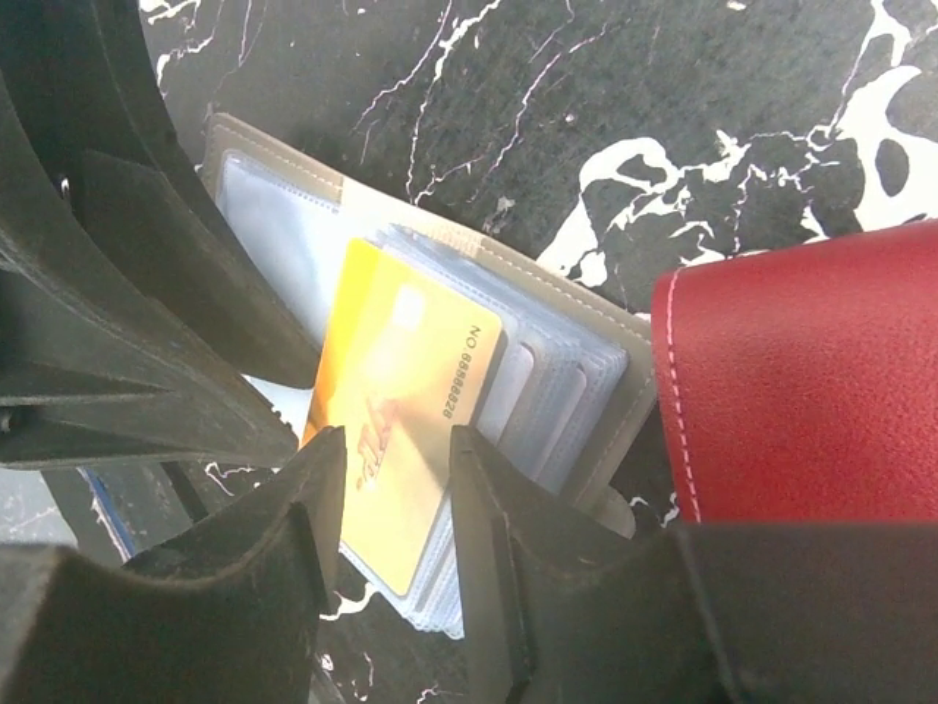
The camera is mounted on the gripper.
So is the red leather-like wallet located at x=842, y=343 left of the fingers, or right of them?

right

